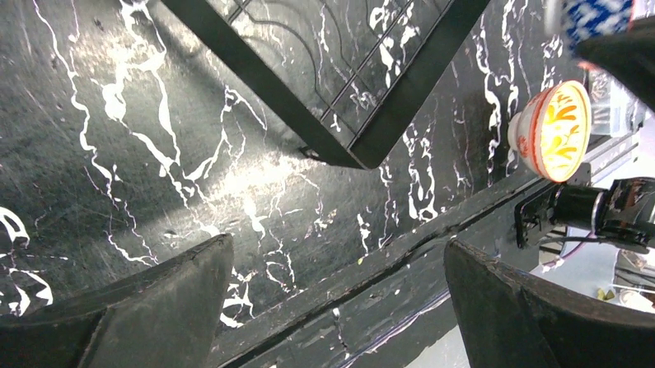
> To keep a napkin apart from the small red-patterned bowl at (554, 151), which side of the photo, right or left, should it be placed on?
left
> Turning the photo upside down by flipping it top to bottom, on which side would the small red-patterned bowl at (554, 151) appear, right or left?
right
